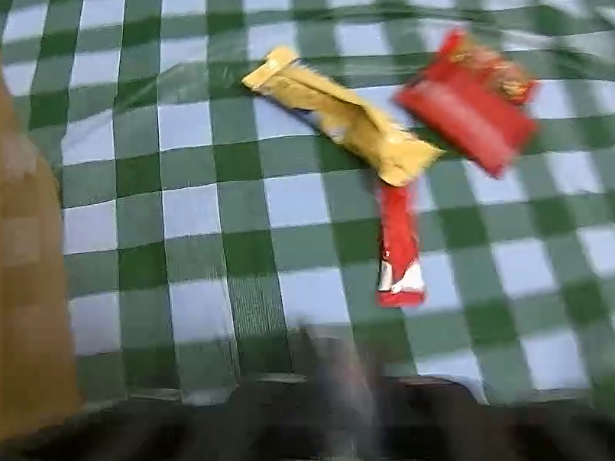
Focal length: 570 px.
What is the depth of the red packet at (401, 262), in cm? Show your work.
Actual span ~ 6.6 cm
Edges: (401, 186), (401, 306)
Apparent span = 306 - 186 = 120 px
Depth = focal length * actual span / apparent span = 570 * 6.6 / 120 = 31.4 cm
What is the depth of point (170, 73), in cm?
33.1
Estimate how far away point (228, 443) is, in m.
0.08
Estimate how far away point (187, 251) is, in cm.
28.4
